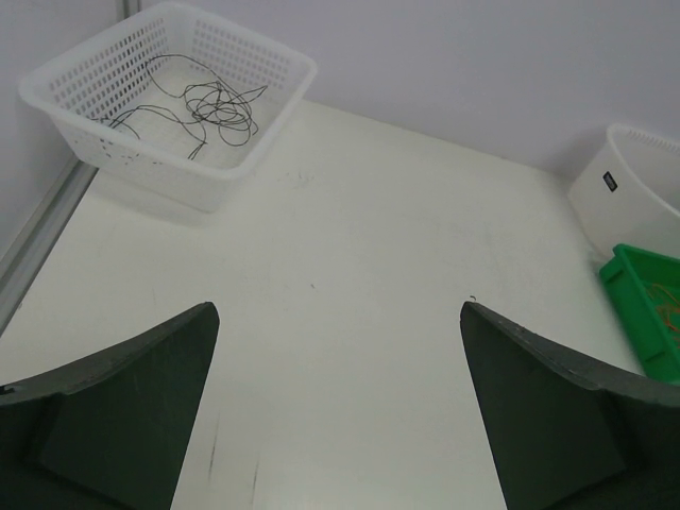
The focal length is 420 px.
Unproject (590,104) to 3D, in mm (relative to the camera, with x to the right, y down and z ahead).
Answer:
(481, -304, 801)

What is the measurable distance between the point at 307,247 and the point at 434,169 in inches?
13.57

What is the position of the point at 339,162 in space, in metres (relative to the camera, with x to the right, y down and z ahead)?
(-0.005, -0.168, 0.707)

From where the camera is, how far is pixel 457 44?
0.715m

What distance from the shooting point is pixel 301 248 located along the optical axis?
56.0 centimetres

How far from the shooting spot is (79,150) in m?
0.503

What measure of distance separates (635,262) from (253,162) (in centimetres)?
68.5

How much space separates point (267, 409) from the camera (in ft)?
1.371

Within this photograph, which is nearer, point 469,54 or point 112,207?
point 112,207

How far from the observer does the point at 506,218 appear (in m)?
0.758

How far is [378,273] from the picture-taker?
577 mm

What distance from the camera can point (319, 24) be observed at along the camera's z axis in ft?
2.274

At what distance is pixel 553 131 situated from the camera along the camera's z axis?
0.848 meters

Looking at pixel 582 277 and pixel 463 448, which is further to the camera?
pixel 582 277

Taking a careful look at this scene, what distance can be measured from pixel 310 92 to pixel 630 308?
2.190 feet

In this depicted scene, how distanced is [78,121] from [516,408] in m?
0.500

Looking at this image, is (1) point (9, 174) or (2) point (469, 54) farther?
(2) point (469, 54)

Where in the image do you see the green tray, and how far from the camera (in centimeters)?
(634,282), 66.3 centimeters
